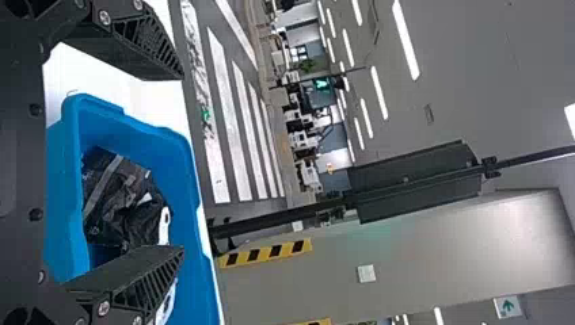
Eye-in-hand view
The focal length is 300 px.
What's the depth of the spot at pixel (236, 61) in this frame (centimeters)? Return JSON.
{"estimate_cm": 481.6}

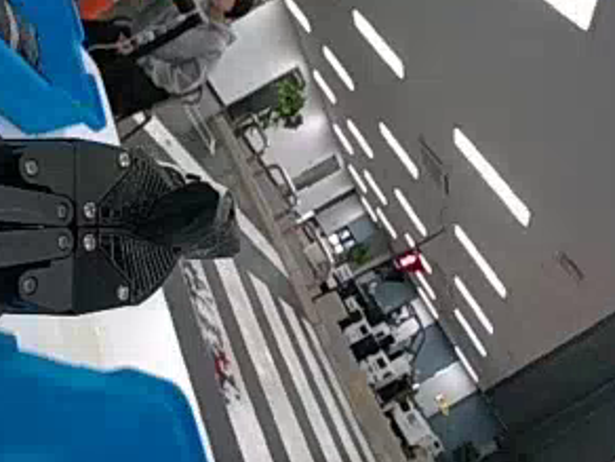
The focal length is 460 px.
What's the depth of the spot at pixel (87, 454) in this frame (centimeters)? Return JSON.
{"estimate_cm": 32.8}

